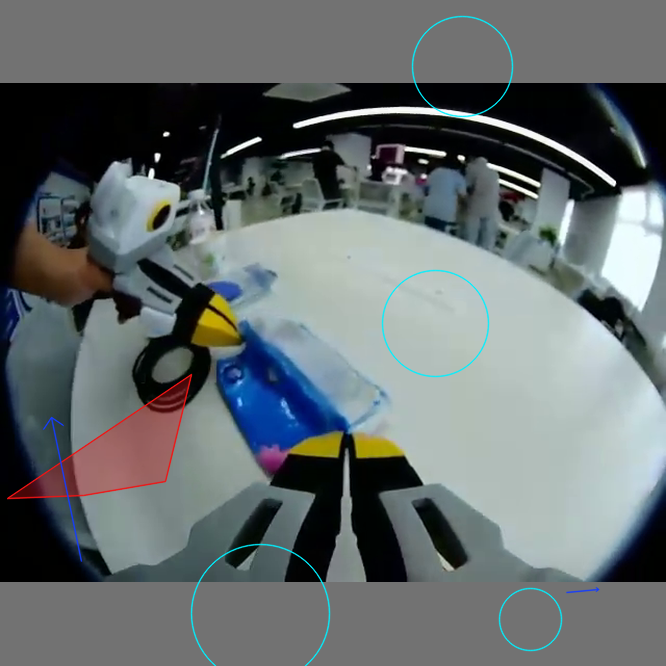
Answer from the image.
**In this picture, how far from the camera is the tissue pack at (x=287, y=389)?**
It's roughly 15 centimetres from the lens.

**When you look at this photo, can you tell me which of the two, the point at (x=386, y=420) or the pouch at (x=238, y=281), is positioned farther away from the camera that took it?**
The more distant is the pouch at (x=238, y=281).

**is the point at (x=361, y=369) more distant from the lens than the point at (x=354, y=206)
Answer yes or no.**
no

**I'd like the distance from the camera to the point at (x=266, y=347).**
Looks like 16 centimetres.

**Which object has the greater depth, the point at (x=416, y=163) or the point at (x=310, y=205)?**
the point at (x=416, y=163)

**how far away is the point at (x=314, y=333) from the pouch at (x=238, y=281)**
Around 18 centimetres.

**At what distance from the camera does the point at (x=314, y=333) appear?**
It's 26 centimetres away.

